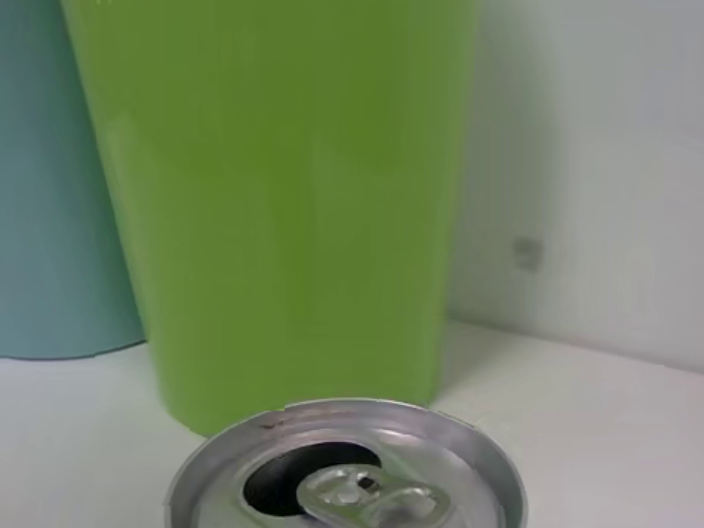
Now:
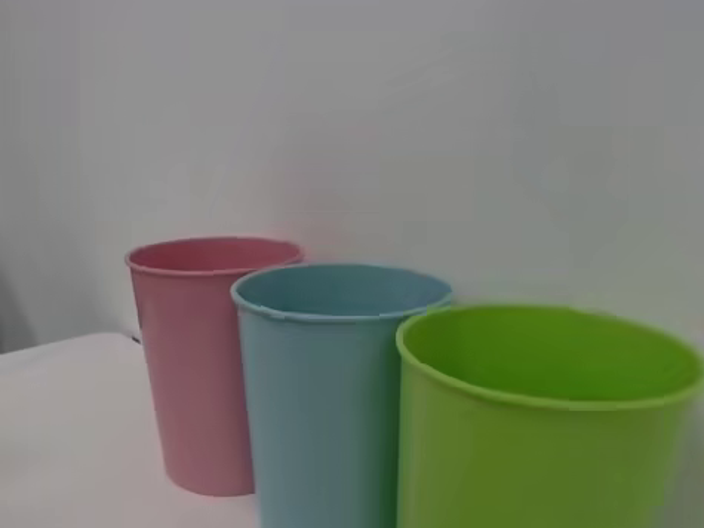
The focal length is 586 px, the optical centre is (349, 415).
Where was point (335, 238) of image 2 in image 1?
out of view
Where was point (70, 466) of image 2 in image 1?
out of view
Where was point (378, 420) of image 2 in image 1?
[56, 55]
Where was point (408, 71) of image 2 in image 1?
out of view
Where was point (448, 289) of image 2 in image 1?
out of view
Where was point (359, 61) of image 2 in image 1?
out of view
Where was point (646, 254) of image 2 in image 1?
out of view
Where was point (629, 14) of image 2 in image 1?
out of view
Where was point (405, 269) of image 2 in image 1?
out of view
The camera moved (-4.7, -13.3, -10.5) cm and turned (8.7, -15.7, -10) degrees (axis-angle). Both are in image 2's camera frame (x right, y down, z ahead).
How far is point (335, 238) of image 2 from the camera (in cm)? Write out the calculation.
Match in image 1: out of view, so can't triangulate
Depth ≈ 55.7 cm
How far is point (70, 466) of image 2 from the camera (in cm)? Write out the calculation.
Match in image 1: out of view, so can't triangulate
Depth ≈ 62.5 cm
